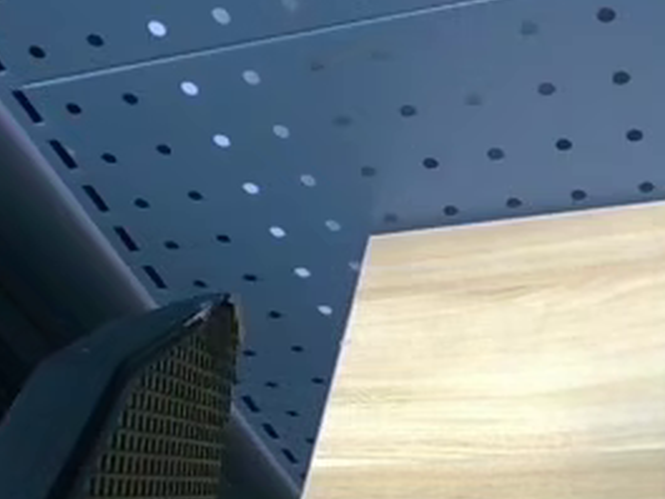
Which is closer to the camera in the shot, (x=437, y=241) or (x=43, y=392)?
(x=43, y=392)

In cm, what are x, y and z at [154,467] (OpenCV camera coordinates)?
(-1.4, 1.7, 8.2)

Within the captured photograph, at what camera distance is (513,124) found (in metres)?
0.348

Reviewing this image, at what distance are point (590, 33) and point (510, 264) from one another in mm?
94

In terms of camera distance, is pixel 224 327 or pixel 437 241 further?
pixel 437 241

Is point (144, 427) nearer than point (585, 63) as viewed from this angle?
Yes

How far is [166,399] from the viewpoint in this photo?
0.086 m

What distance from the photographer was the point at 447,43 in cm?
32.9

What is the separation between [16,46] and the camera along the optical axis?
15.32 inches

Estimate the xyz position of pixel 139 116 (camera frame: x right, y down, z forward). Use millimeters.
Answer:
(-73, -52, 399)

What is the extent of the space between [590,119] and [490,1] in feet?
0.188

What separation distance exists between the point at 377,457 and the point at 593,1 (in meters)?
0.164

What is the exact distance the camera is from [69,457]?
72 mm

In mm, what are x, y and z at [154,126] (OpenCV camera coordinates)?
(-68, -48, 401)

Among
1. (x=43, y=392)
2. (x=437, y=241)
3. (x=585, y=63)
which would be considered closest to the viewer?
(x=43, y=392)

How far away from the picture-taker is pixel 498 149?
36.0 centimetres

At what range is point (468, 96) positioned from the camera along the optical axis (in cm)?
34.4

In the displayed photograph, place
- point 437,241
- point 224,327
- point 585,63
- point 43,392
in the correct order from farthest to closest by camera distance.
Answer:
point 437,241 > point 585,63 > point 224,327 > point 43,392

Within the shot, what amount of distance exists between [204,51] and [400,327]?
122 mm

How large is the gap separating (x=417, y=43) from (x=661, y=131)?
0.090 metres

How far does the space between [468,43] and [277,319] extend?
0.195 m

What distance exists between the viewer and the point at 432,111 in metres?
0.355

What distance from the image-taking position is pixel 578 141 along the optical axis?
1.133 ft
